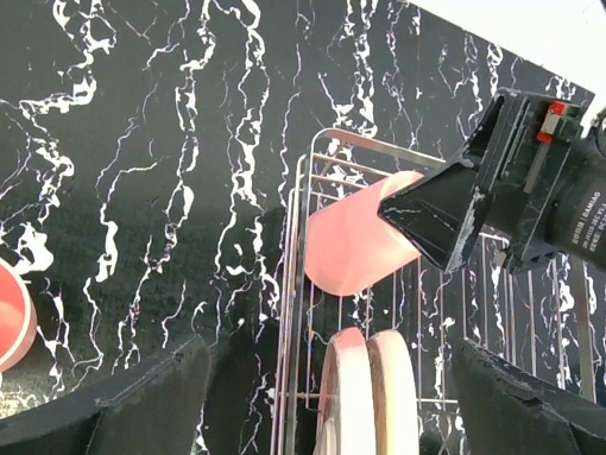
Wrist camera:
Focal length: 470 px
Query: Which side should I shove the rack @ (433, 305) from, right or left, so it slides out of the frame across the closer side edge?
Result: left
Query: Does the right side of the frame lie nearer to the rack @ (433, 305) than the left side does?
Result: yes
